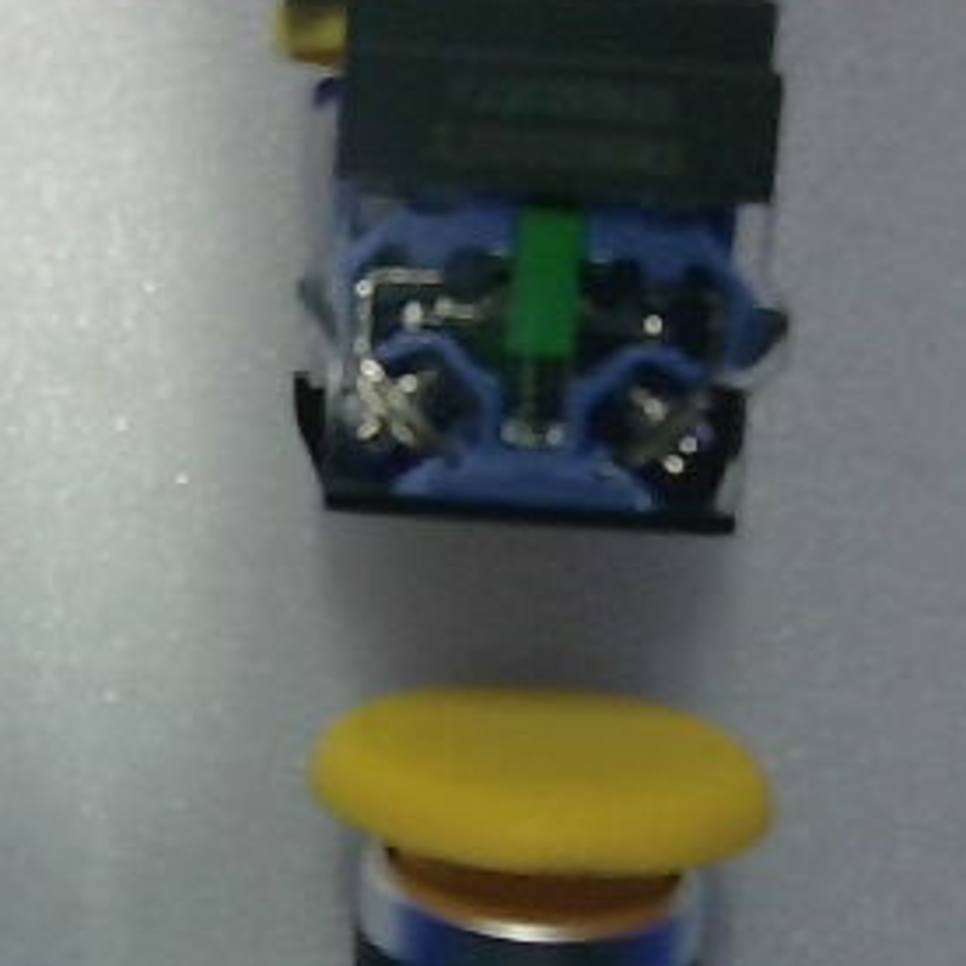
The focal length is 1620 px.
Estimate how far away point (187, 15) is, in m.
0.15
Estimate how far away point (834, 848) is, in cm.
16.0
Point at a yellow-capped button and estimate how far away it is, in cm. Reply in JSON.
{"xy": [491, 778], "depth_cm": 13.6}
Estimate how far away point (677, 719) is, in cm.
15.1
